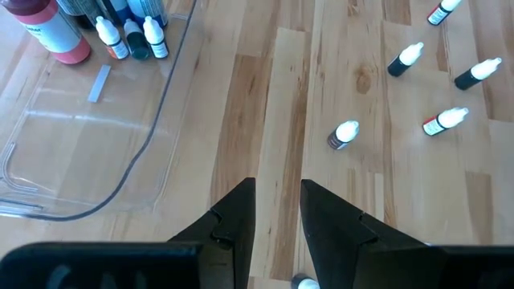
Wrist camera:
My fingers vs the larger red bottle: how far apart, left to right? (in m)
Just about 0.194 m to the left.
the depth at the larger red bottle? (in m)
The larger red bottle sits about 0.216 m away.
